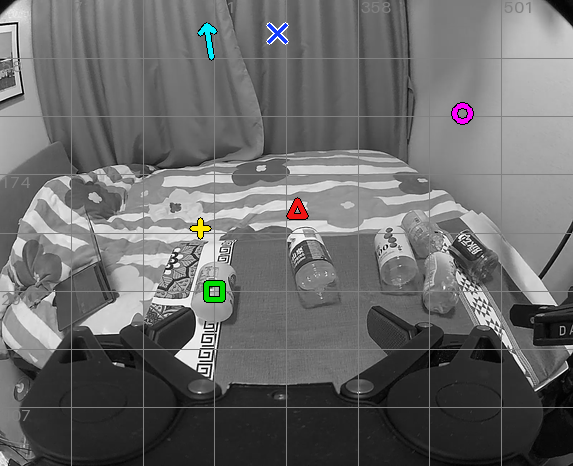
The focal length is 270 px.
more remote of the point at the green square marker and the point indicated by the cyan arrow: point indicated by the cyan arrow
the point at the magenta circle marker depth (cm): 74.9
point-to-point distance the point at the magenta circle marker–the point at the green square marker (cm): 104.9
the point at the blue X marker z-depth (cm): 85.1
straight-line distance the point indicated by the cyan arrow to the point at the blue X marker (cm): 29.9
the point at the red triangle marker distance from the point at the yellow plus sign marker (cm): 32.4
